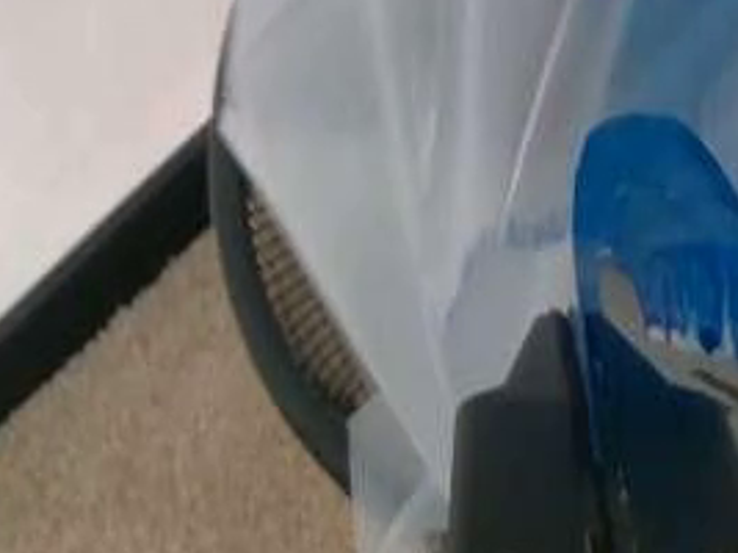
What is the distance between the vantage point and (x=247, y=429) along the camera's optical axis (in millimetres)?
535

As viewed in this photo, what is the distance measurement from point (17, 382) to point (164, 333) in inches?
3.80

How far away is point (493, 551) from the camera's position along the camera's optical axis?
9.6 centimetres

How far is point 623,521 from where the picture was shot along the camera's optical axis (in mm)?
98

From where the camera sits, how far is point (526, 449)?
0.109 m

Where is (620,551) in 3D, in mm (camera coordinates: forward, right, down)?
(96, 28, 23)

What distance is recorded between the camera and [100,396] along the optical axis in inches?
23.12

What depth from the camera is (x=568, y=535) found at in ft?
0.320

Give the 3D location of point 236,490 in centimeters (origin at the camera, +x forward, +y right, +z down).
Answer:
(52.1, -7.4, 9.2)

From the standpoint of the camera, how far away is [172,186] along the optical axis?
22.72 inches

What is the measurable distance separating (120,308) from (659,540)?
1.778 feet

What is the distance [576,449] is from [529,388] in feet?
0.037

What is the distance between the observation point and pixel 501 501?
0.102 metres

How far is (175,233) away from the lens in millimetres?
594

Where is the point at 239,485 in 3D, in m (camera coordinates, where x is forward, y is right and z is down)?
(0.521, -0.072, 0.090)

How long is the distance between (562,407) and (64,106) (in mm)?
459
